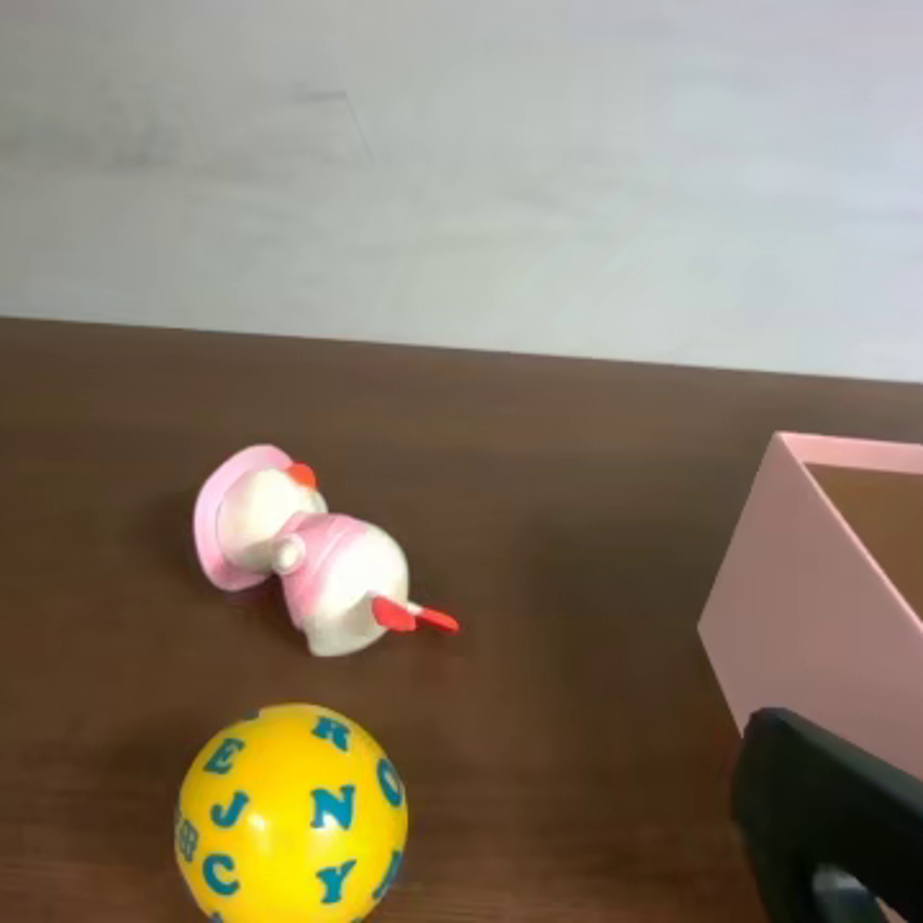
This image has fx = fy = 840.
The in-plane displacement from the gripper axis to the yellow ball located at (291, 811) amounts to 0.015 m left and 0.109 m down.
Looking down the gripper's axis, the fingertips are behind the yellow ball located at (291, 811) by 0.088 m.
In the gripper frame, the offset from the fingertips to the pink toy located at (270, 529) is 0.033 m left, 0.106 m down and 0.231 m forward.
